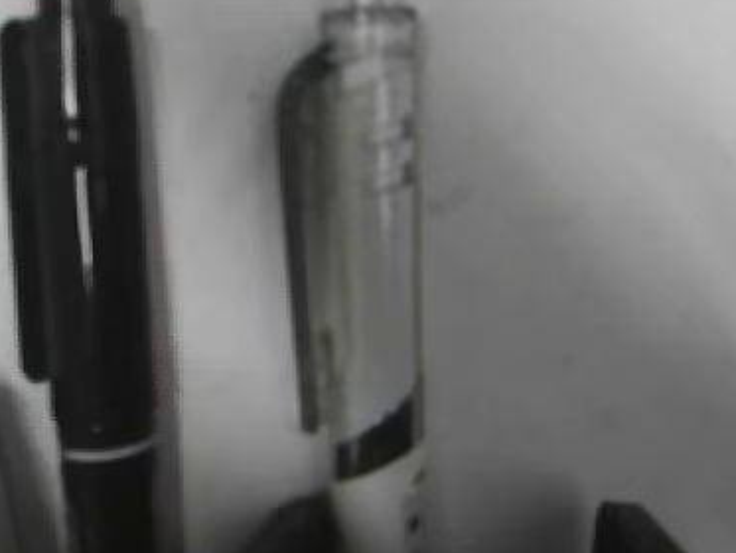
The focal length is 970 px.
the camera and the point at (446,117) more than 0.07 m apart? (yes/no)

Yes

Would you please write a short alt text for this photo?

A blurry close-up of a black pen and a silver-grey pen side by side on a plain grey surface.

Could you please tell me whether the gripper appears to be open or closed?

The gripper appears to be open, with its dark tips apart at the bottom edge.

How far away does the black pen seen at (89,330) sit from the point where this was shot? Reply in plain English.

It's 0.105 m away.

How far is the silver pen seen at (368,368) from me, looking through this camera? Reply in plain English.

Around 0.112 m.

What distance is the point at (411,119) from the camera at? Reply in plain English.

It's about 0.110 m away.

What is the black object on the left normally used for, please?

Writing or drawing

